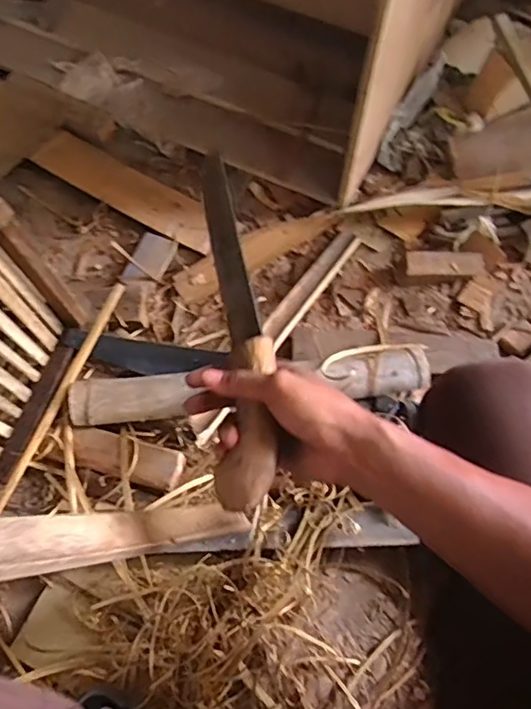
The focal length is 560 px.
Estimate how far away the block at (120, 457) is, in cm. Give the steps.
Endpoints: (72, 442), (182, 474)
Real size ~ 16.5 cm
Apparent size = sqrt((182 - 72)**2 + (474 - 442)**2) = 115 px
Depth = focal length * real size / apparent size = 560 * 16.5 / 115 = 80.3 cm
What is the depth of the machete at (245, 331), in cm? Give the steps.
Endpoints: (220, 155), (236, 511)
Real size ~ 30.7 cm
Apparent size = sqrt((236 - 220)**2 + (511 - 155)**2) = 356 px
Depth = focal length * real size / apparent size = 560 * 30.7 / 356 = 48.3 cm
